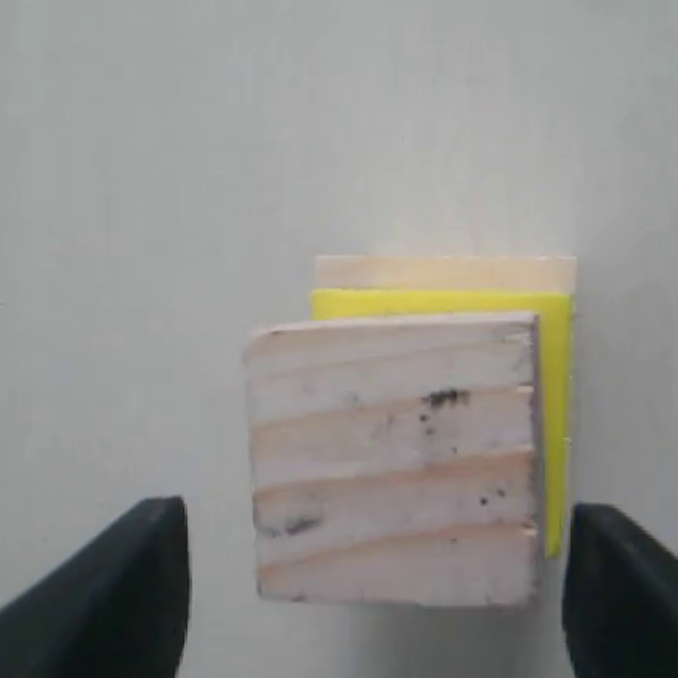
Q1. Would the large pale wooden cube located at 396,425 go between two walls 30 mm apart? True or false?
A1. False.

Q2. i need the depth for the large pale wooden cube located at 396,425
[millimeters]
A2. About 135 mm.

